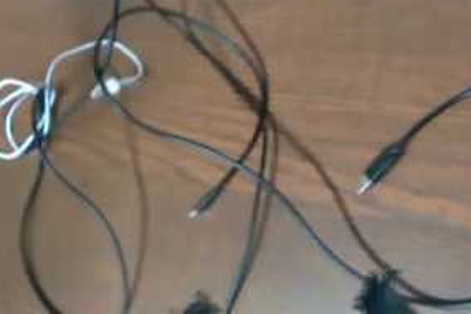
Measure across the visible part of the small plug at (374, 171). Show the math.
Real size: about 4.7 cm
Edges: (359, 187), (402, 144)
Apparent size = sqrt((402 - 359)^2 + (187 - 144)^2) = 61 px
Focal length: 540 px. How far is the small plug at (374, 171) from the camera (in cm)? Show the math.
Distance from the camera = focal length * real size / apparent size = 540 * 4.7 / 61 = 41.6 cm
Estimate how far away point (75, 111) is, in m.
0.584
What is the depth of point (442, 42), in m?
0.415
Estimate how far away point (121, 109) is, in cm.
55.2
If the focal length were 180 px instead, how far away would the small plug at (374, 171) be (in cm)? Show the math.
Distance from the camera = focal length * real size / apparent size = 180 * 4.7 / 61 = 13.9 cm
